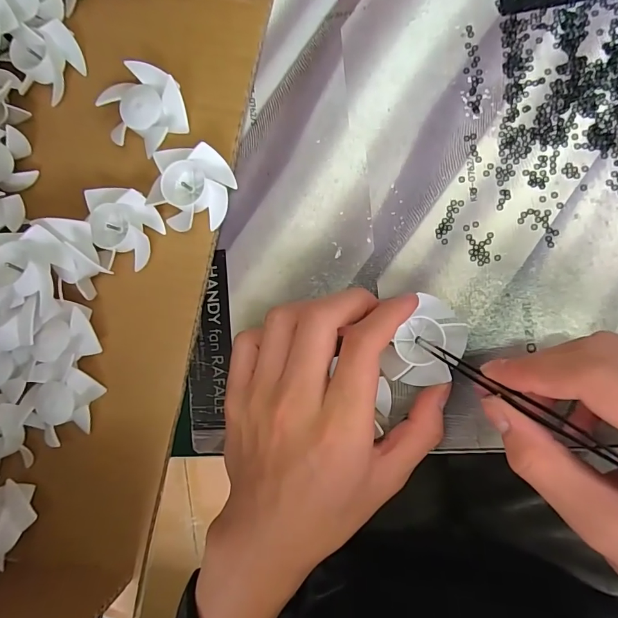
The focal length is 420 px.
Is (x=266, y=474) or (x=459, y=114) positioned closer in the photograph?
(x=266, y=474)

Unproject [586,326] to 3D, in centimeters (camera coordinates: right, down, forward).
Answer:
(14.0, 0.9, 20.9)

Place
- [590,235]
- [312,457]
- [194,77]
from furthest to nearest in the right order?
[194,77], [590,235], [312,457]

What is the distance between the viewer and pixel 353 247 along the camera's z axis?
0.749ft

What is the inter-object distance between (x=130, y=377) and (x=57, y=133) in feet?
0.505

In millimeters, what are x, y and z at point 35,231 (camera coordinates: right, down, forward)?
(-135, -38, 205)

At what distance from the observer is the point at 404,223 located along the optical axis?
0.736 feet

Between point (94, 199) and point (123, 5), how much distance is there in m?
0.119

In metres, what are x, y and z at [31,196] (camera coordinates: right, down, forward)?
(-0.160, -0.065, 0.240)

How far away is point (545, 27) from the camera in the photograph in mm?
215

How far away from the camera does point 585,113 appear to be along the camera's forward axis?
0.694 feet

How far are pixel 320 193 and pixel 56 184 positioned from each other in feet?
0.517

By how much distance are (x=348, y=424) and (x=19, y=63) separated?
0.880ft

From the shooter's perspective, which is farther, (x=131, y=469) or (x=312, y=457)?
(x=131, y=469)

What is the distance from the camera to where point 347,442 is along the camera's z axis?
0.173 m

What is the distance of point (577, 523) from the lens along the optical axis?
0.492ft

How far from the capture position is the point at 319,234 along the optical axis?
0.757 ft

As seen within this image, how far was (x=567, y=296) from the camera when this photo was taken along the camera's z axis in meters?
0.211

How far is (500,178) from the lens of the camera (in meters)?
0.218

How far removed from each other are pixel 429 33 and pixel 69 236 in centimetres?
21.9

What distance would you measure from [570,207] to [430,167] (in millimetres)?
74

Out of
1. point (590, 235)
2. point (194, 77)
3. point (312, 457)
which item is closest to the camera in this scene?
point (312, 457)
